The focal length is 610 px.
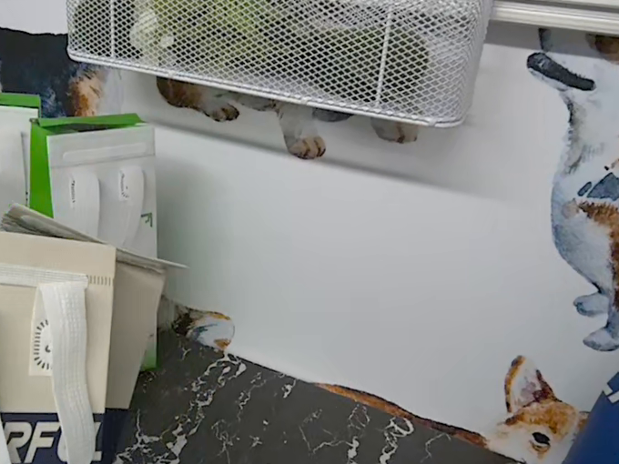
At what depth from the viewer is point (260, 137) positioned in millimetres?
706

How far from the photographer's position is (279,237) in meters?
0.730

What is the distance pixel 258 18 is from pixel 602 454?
1.419 ft

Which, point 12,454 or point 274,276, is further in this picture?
point 274,276

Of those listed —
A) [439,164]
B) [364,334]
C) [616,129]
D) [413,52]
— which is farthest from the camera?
[364,334]

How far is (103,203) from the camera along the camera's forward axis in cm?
58.3

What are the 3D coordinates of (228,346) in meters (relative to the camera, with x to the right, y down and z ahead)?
(-0.112, 0.143, 0.791)

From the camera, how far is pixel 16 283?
293mm

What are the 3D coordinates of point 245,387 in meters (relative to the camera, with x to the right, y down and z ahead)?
(-0.079, 0.171, 0.697)

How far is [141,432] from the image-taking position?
596 millimetres

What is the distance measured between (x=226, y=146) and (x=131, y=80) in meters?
0.143

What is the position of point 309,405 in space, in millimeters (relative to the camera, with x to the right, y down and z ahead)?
(-4, 187, 693)

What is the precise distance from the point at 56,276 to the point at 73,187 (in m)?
0.283

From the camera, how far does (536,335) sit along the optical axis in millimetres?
675

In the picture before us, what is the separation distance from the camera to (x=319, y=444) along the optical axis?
2.088 ft

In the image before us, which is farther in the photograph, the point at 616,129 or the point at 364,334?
the point at 364,334

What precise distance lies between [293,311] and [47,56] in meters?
0.439

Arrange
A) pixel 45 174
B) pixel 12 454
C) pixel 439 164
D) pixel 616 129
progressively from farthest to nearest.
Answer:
pixel 439 164 > pixel 616 129 > pixel 45 174 > pixel 12 454

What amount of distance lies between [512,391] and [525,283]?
117mm

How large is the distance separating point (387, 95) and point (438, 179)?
0.528ft

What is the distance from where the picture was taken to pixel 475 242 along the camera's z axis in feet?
2.194

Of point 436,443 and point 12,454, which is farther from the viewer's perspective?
point 436,443

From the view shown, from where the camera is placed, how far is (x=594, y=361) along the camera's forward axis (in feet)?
2.188
